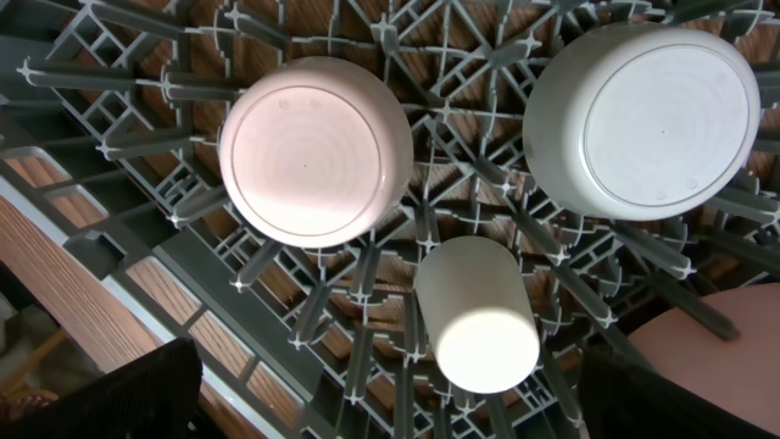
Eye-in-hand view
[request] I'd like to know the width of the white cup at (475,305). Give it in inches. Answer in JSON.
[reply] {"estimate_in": 2.4}
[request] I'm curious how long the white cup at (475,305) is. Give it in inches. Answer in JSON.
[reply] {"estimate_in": 3.9}
